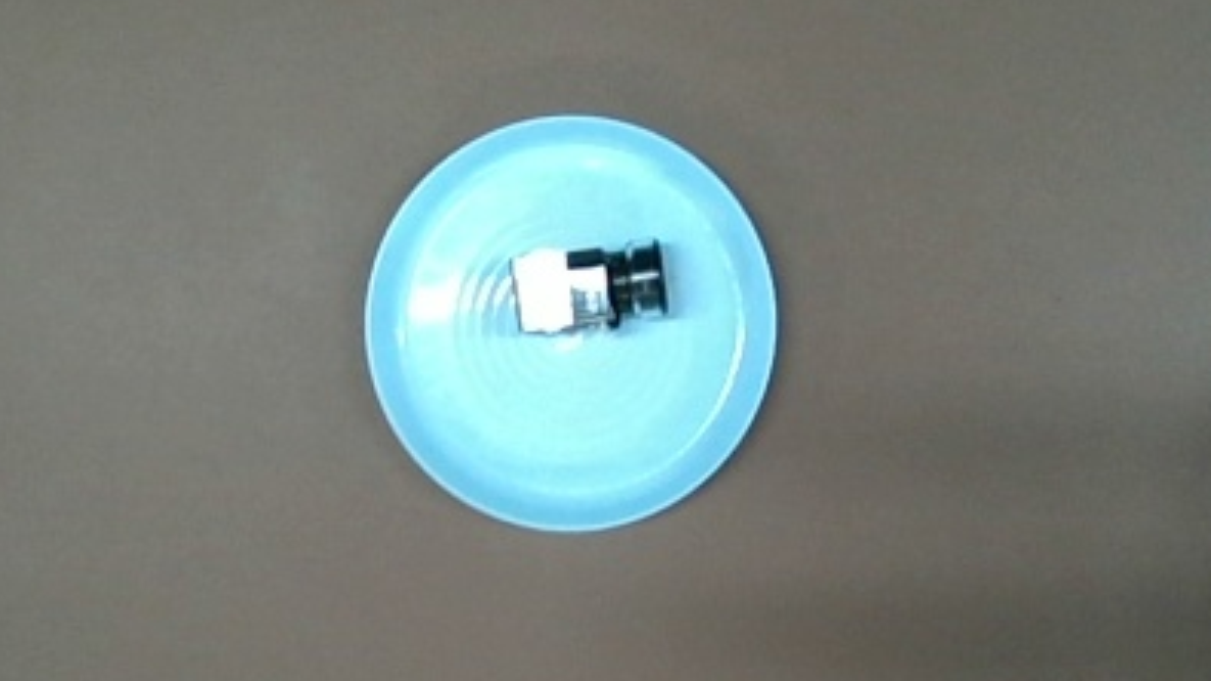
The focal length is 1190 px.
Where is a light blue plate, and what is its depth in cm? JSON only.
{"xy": [565, 434], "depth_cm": 55.1}
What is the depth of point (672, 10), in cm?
53.2
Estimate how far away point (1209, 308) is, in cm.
53.1
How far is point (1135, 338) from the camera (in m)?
0.535
